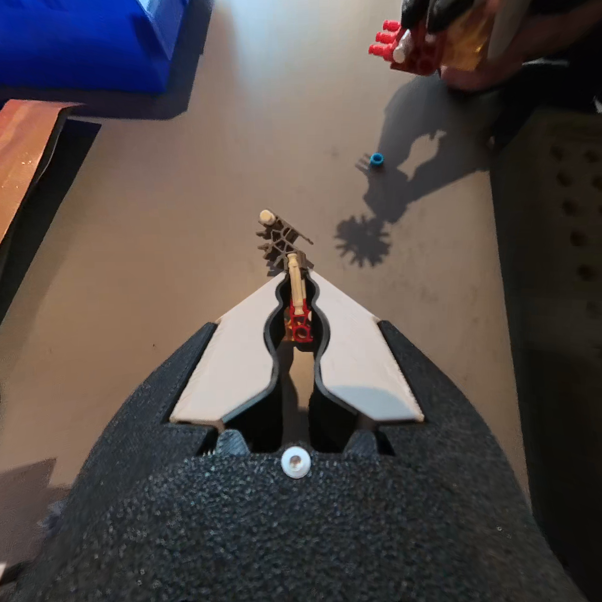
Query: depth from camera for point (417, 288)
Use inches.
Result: 6.4 in, roughly.
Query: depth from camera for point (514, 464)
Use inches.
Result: 5.3 in, roughly.
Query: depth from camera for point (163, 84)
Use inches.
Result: 7.9 in, roughly.
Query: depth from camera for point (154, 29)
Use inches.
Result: 6.3 in, roughly.
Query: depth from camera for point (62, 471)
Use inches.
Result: 5.3 in, roughly.
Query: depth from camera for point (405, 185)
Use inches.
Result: 7.2 in, roughly.
